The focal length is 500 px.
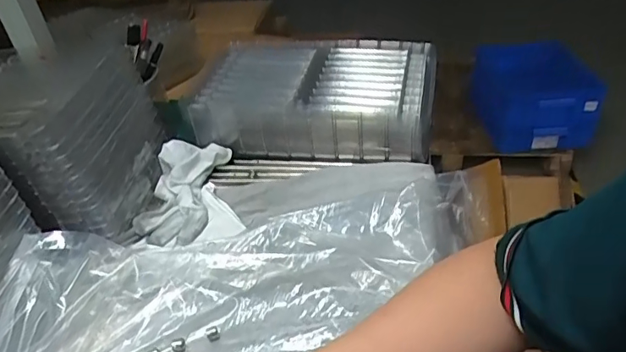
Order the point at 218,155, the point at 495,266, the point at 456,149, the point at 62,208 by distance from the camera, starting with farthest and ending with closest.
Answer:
the point at 456,149 → the point at 218,155 → the point at 62,208 → the point at 495,266

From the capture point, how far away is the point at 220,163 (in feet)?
1.91

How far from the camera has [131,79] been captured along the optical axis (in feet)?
1.72

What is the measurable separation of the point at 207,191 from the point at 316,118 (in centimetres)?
14.3

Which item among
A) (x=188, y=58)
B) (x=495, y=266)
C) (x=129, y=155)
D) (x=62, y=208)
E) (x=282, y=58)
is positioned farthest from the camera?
(x=188, y=58)

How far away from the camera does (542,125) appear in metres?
1.52

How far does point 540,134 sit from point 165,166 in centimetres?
132.1

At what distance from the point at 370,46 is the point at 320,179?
0.775 feet

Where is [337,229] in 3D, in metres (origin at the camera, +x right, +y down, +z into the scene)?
(0.024, 0.051, 0.469)

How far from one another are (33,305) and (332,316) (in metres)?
0.23

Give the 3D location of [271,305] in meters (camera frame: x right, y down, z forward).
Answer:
(-0.036, 0.111, 0.424)

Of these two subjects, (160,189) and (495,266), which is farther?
(160,189)

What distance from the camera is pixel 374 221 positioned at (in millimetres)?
470

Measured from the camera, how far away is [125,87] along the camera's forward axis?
51.0cm

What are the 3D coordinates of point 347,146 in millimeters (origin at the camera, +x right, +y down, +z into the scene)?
(39, -34, 570)

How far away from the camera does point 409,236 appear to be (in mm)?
462

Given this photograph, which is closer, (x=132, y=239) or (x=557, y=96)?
(x=132, y=239)

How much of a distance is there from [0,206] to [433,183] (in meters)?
0.38

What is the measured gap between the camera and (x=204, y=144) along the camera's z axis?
1.983 ft

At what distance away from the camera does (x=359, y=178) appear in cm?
52.3

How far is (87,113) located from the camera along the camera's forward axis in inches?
17.83

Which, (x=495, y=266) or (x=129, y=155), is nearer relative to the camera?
(x=495, y=266)

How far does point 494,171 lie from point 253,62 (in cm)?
42.3
